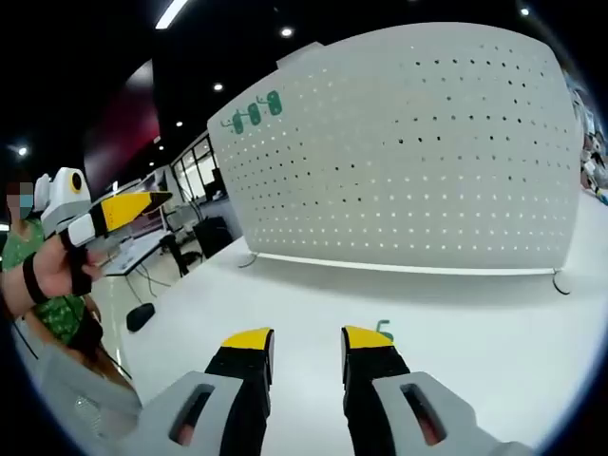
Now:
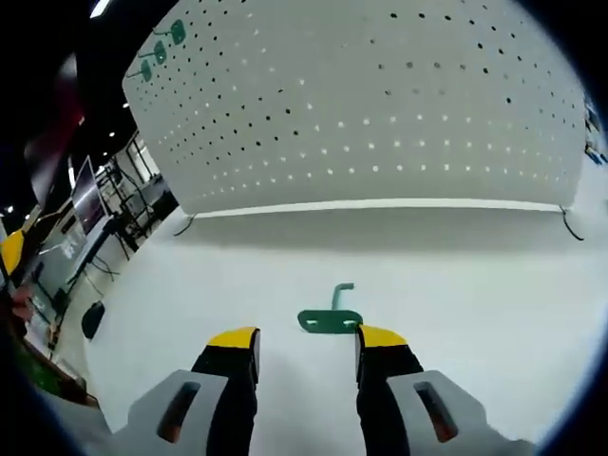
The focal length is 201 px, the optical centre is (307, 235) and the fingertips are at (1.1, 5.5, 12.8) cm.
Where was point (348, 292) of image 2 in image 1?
[384, 325]
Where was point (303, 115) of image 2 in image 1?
[366, 187]
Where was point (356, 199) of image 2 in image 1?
[393, 265]
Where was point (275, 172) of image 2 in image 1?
[338, 227]
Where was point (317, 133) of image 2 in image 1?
[375, 203]
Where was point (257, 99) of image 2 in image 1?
[334, 168]
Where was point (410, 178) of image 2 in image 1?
[433, 253]
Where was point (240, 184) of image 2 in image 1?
[306, 235]
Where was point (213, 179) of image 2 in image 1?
[282, 226]
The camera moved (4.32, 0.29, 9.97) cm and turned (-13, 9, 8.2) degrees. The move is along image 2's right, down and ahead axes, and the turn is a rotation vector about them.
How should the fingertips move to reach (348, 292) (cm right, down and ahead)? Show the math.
Match in image 1: (384, 325)
Lens distortion: too large to triangulate
Depth ~ 15.3 cm
Right of the camera ~ 3.3 cm
Down from the camera ~ 4.5 cm
Offset = (right, down, depth) - fingertips = (3.3, 4.5, 15.3) - (1.1, 5.5, 12.8) = (2.2, -1.0, 2.5) cm
Is that point where the fingertips would close? no
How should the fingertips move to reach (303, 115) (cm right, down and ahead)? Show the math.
Match in image 1: (366, 187)
Lens distortion: too large to triangulate
Depth ~ 17.8 cm
Right of the camera ~ -0.4 cm
Down from the camera ~ -12.2 cm
Offset = (right, down, depth) - fingertips = (-0.4, -12.2, 17.8) - (1.1, 5.5, 12.8) = (-1.5, -17.7, 5.0) cm
Is that point where the fingertips would close? no
